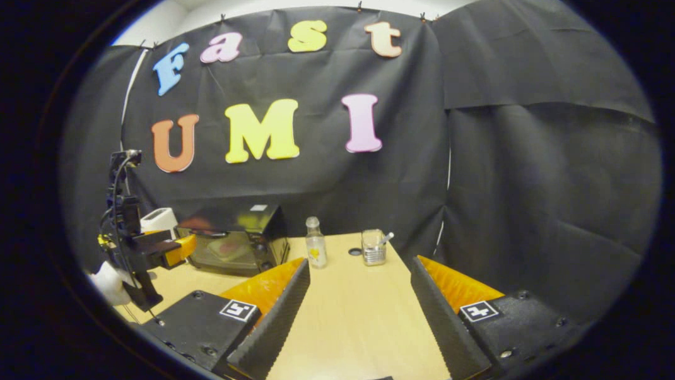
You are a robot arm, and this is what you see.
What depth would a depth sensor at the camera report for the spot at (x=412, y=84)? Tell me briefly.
The spot at (x=412, y=84) sits about 81.8cm away.
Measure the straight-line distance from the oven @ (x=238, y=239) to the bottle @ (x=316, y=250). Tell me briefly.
I get 24.0cm.
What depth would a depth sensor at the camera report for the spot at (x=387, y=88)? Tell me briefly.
79.6cm, roughly.
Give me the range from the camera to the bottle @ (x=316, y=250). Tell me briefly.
The camera is 59.7cm from the bottle @ (x=316, y=250).
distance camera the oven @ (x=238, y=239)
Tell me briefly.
Roughly 51.4cm.
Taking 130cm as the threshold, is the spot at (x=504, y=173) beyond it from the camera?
no
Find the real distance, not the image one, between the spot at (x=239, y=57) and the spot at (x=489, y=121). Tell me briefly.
About 118.7cm, straight-line.
